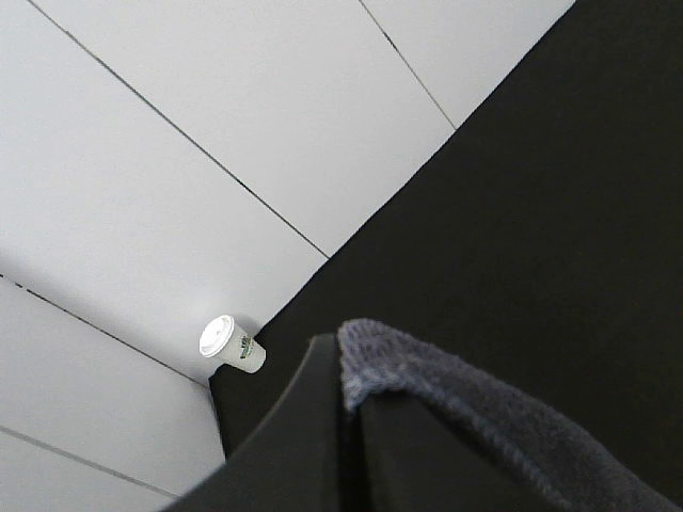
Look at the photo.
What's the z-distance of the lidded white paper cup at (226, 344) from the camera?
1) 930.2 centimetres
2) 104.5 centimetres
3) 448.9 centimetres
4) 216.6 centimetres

2

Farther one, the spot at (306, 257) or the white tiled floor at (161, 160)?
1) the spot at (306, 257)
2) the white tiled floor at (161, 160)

1

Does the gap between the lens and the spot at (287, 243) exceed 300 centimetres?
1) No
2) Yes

1

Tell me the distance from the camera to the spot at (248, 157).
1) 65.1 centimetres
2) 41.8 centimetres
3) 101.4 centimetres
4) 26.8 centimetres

3

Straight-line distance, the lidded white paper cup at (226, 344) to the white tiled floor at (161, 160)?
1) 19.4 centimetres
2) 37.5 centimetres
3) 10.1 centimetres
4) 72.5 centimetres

2

